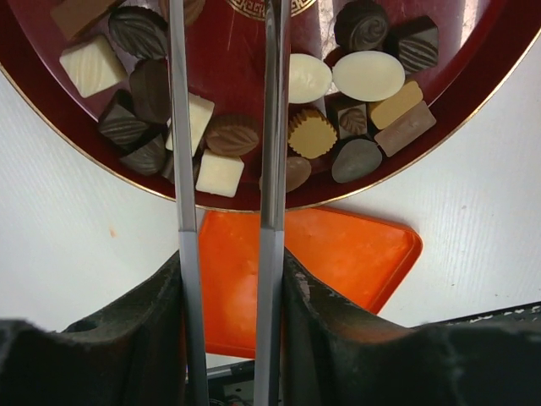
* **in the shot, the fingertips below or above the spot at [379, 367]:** Above
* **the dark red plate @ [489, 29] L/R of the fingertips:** Right
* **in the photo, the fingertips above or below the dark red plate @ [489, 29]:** Below
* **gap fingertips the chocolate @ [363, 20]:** 14.2 cm
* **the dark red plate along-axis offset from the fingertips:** 13.5 cm
